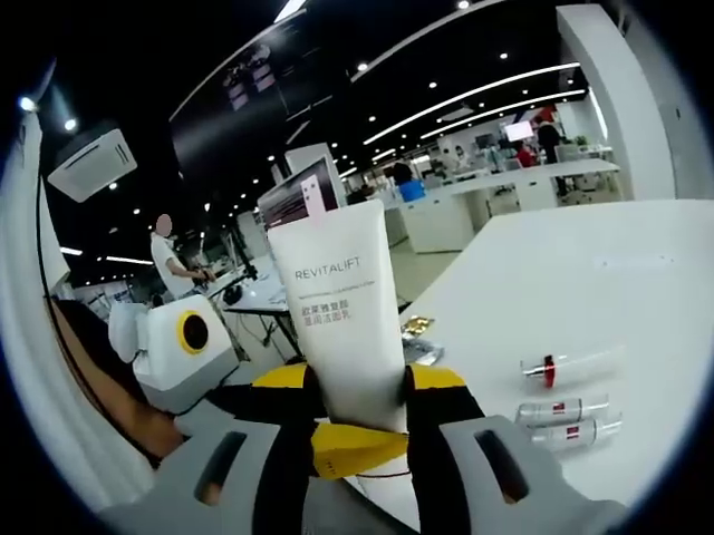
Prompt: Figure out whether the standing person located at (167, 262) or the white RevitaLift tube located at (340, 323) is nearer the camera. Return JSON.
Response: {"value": "white RevitaLift tube"}

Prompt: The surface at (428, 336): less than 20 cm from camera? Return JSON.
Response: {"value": false}

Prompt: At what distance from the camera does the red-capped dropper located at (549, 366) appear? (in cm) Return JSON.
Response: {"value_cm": 20}

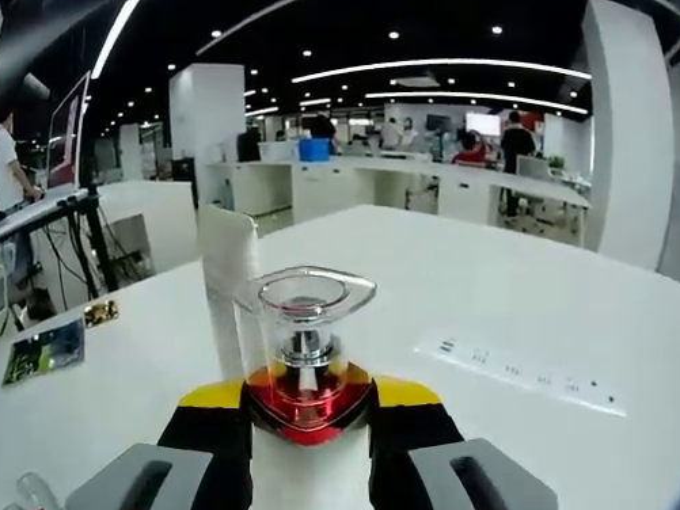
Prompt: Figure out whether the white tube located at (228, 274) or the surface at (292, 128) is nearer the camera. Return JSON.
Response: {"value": "white tube located at (228, 274)"}

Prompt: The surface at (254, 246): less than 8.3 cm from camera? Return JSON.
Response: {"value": false}

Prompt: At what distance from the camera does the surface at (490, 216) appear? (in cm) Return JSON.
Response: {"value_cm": 204}

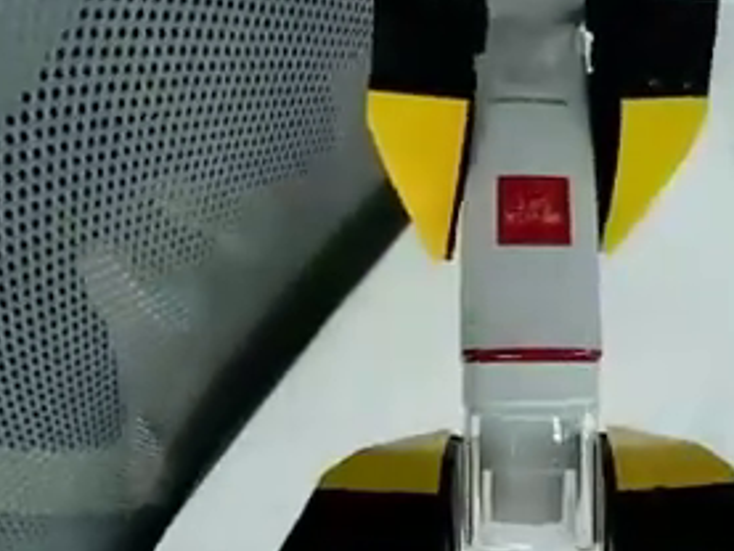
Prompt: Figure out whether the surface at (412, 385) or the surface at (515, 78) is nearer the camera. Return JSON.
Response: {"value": "surface at (515, 78)"}

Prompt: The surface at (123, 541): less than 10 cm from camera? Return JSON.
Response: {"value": false}

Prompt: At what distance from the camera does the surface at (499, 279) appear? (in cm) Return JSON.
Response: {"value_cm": 11}

